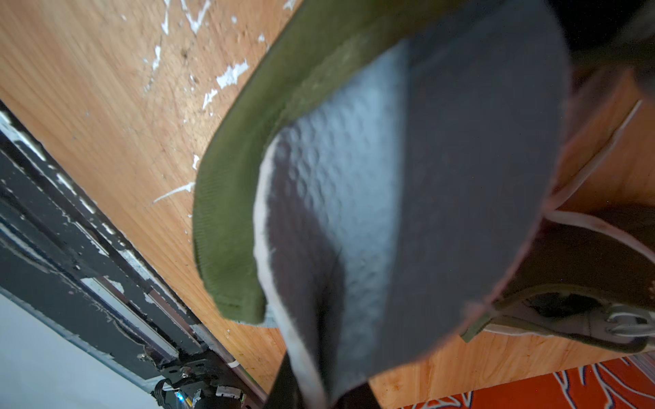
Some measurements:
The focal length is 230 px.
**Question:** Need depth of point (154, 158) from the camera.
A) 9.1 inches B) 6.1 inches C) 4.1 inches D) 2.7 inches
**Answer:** B

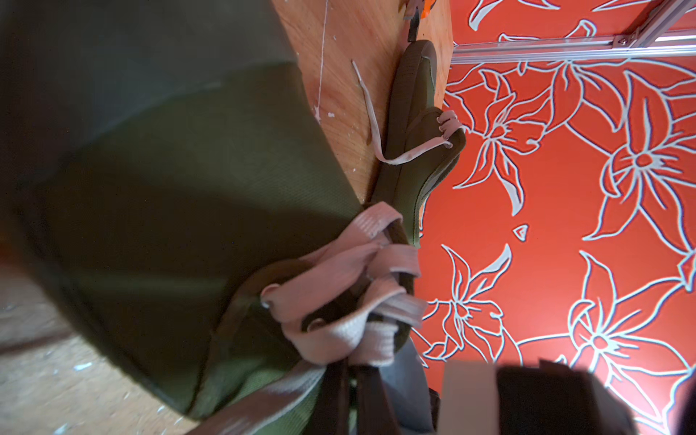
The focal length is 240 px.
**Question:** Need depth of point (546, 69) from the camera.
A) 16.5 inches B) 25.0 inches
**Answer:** B

